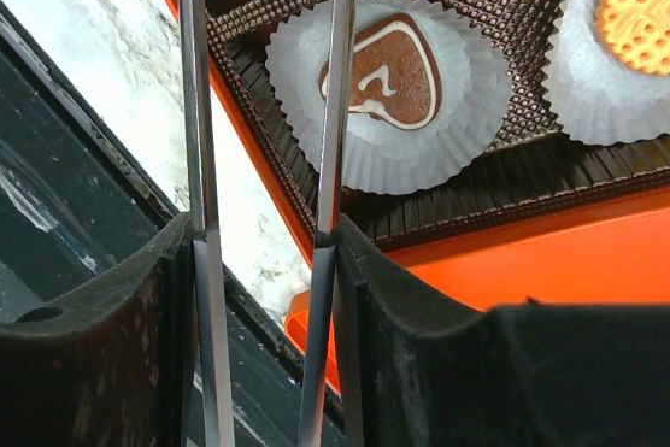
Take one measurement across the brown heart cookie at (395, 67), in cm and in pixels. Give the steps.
Real size ≈ 4.6 cm
Edge pixels: (395, 15), (395, 127)
Size in pixels = 127 - 15 = 112 px
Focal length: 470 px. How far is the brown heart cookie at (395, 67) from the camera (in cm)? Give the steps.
Distance from the camera = focal length · real size / size in pixels = 470 · 4.6 / 112 = 19.3 cm
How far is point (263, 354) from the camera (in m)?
0.312
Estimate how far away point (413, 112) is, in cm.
19.5
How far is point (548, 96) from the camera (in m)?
0.167
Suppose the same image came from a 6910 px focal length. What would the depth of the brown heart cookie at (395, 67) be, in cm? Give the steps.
Distance from the camera = focal length · real size / size in pixels = 6910 · 4.6 / 112 = 283.8 cm
